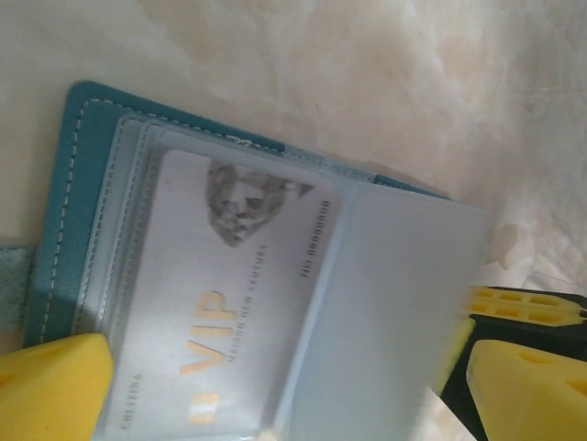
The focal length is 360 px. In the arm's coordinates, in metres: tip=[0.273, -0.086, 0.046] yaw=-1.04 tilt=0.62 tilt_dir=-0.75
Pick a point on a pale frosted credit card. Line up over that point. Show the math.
Pale frosted credit card: at (237, 238)
Where the gripper would land: (245, 313)
Gap right in the picture: about -0.002 m
Gap up in the picture: about 0.024 m
Picture right, in the arm's axes = (cos(yaw), sin(yaw)) = (cos(-1.04), sin(-1.04)) = (0.506, -0.862)
Picture up, in the arm's axes = (-sin(yaw), cos(yaw)) = (0.862, 0.506)
Move = gap right * picture right + gap up * picture up = -0.002 * (0.506, -0.862) + 0.024 * (0.862, 0.506) = (0.020, 0.014) m
New position = tip + move = (0.273, -0.086) + (0.020, 0.014) = (0.293, -0.072) m
Distance to move = sqrt(0.020^2 + 0.014^2) = 0.024 m
Lined up to begin with (within 0.02 m)? 0.024 >= 0.02, so no
